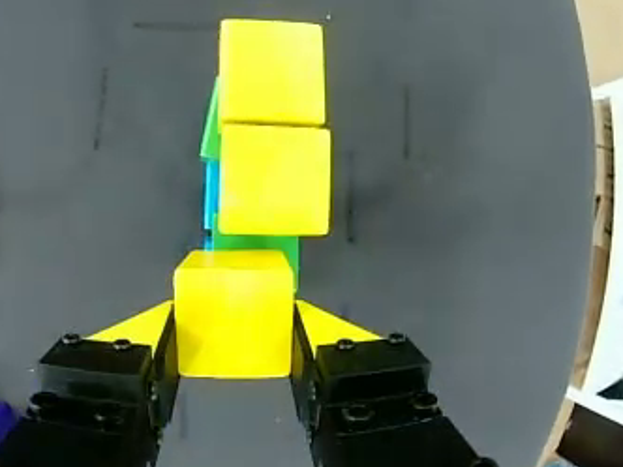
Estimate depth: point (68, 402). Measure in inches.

2.6

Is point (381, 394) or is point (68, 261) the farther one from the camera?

point (68, 261)

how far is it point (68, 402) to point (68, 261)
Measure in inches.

5.2

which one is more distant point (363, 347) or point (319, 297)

point (319, 297)

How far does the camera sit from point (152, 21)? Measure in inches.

6.8

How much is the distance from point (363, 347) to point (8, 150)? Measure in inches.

7.6

